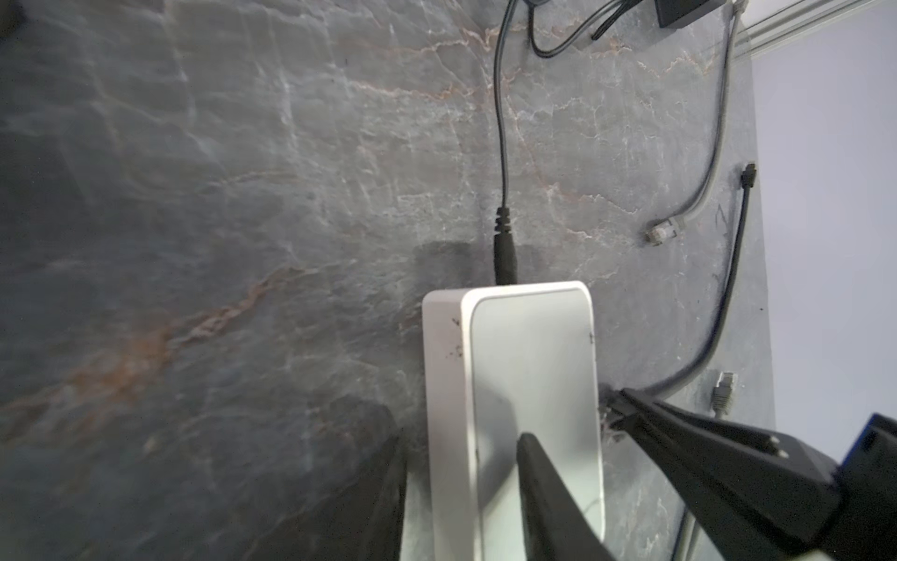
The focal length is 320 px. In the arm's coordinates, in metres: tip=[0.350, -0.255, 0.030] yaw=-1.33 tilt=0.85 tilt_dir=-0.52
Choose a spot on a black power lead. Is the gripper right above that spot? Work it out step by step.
Black power lead: at (505, 253)
Where the gripper would land: (451, 458)
Offset right in the picture ≈ 0.025 m
Offset up in the picture ≈ 0.061 m
Picture right, in the arm's axes = (cos(yaw), sin(yaw)) = (cos(-1.33), sin(-1.33)) = (0.238, -0.971)
Picture up, in the arm's axes = (-sin(yaw), cos(yaw)) = (0.971, 0.238)
Move = offset right × picture right + offset up × picture up = 0.025 × (0.238, -0.971) + 0.061 × (0.971, 0.238) = (0.065, -0.010) m
Target = tip + move = (0.350, -0.255) + (0.065, -0.010) = (0.415, -0.265) m
Distance to move = √(0.065² + (-0.010)²) = 0.066 m
Lined up (within 0.02 m)? 0.066 ≥ 0.02, so no
